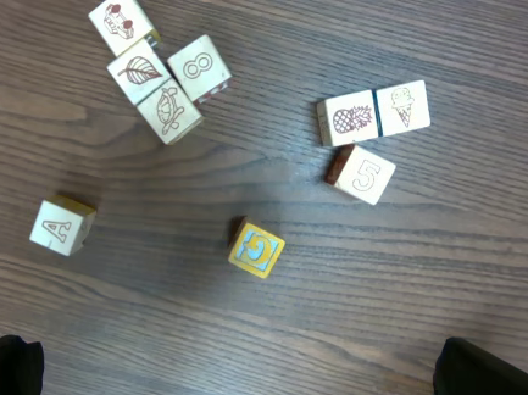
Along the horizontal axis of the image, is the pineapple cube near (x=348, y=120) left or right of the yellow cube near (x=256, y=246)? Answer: right
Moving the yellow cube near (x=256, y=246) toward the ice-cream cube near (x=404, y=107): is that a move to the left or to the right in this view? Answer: right
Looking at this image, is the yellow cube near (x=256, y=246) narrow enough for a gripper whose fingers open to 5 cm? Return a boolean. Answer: true
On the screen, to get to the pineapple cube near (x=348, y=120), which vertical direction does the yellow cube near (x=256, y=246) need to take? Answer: up
